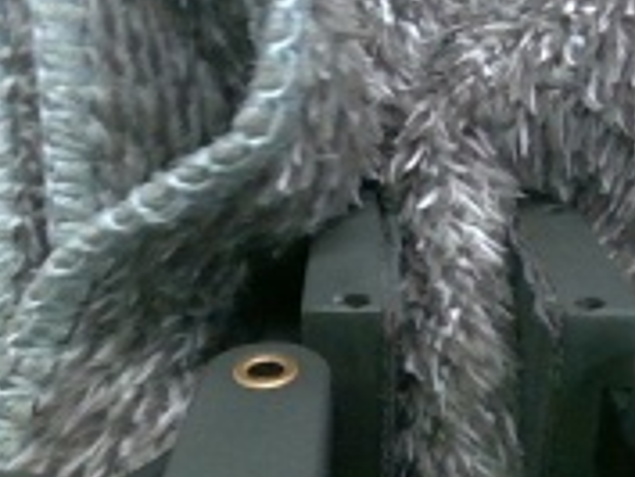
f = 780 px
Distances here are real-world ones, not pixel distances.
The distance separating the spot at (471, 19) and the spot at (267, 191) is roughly 4 centimeters.
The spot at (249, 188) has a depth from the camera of 9 centimeters.
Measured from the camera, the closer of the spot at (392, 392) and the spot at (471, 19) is the spot at (392, 392).
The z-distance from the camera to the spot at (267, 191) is 9 centimeters.
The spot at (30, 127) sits 11 centimeters from the camera.
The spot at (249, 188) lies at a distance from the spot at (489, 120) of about 3 centimeters.
